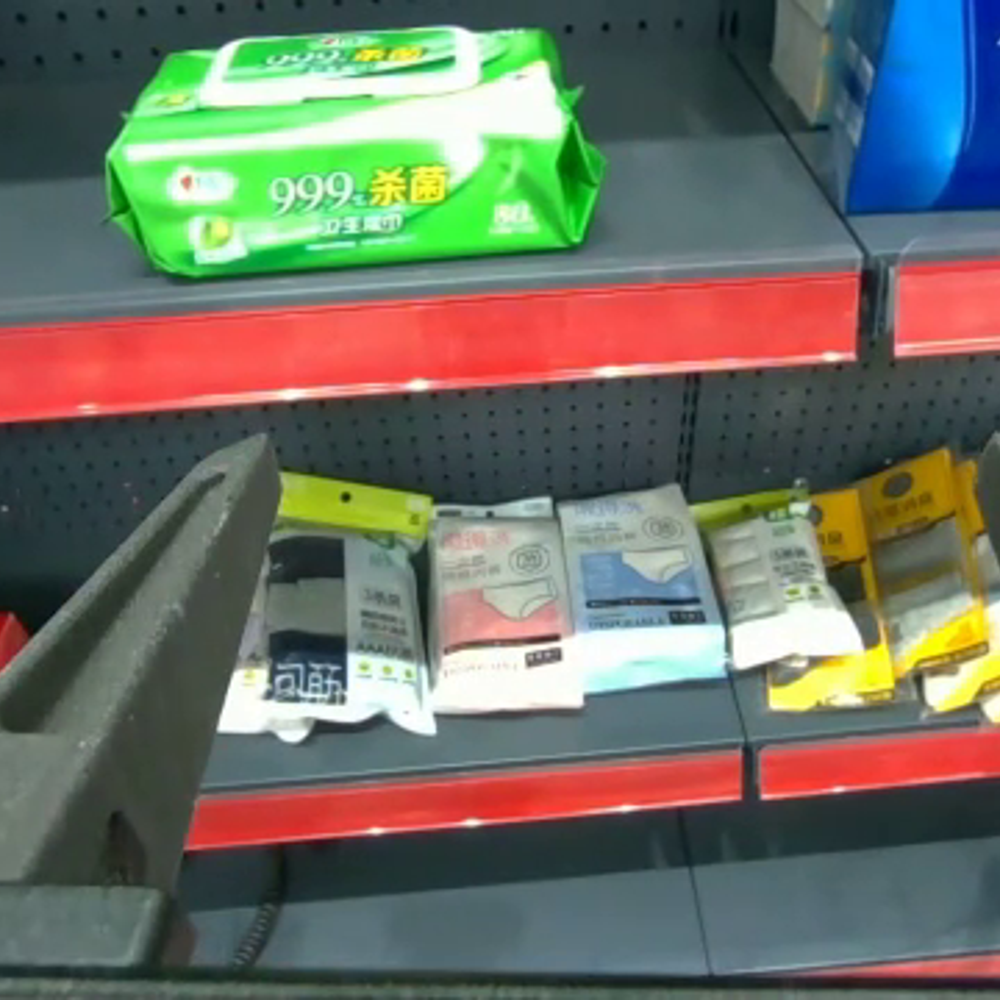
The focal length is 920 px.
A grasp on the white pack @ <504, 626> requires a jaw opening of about 11.0 centimetres.
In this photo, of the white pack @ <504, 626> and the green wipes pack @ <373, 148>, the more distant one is the white pack.
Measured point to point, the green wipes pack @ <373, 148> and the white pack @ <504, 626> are 44.6 centimetres apart.
